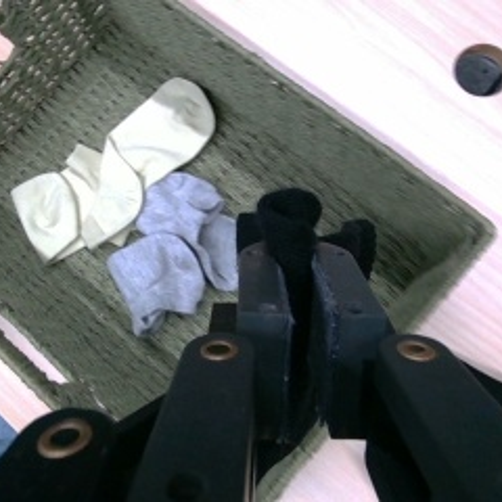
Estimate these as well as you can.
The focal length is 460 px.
Operator: Give me the range from the camera to the light grey sock at (153,266). (in metres) Number only.
Robot: 0.379
Operator: How wide must the gripper open to fit around the light grey sock at (153,266) in metres? Number only.
Robot: 0.068
